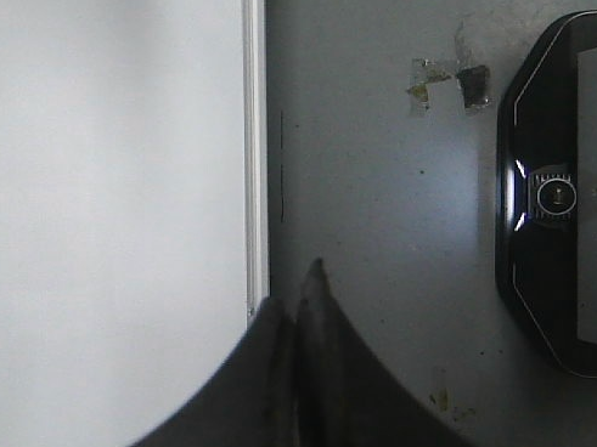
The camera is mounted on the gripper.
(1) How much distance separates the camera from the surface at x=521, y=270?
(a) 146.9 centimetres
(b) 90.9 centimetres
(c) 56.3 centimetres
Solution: (b) 90.9 centimetres
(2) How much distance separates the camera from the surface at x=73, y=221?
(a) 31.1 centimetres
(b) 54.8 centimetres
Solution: (a) 31.1 centimetres
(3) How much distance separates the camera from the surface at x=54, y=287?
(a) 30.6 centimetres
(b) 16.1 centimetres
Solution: (a) 30.6 centimetres
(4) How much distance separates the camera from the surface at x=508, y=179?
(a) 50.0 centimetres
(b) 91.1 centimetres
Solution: (b) 91.1 centimetres
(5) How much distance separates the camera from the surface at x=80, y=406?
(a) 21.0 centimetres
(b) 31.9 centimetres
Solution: (b) 31.9 centimetres
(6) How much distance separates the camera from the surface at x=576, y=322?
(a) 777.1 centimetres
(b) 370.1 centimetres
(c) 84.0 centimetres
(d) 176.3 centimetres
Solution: (c) 84.0 centimetres
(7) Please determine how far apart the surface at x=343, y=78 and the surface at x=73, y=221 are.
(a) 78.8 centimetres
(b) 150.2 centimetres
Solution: (a) 78.8 centimetres
